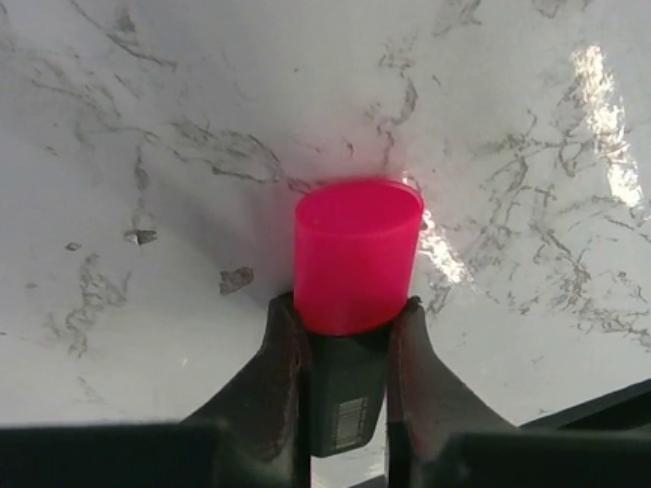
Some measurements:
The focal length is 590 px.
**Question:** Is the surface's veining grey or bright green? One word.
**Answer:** Grey

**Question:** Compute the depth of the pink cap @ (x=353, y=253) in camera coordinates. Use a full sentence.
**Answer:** The picture puts the pink cap @ (x=353, y=253) at a depth of 11.1 cm.

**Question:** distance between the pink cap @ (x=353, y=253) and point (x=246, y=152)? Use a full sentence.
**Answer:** Measured point to point, the pink cap @ (x=353, y=253) and point (x=246, y=152) are 2.8 cm apart.

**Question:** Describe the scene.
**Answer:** A dark gripper holds an object with a bright pink, cup-like top and a dark lower part bearing a small barcode-like mark. Behind it is a white, marble-patterned surface with grey veins, a few chips and shiny reflections.

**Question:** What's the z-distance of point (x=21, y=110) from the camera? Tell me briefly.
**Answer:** Point (x=21, y=110) appears at a camera distance of 10.2 cm.

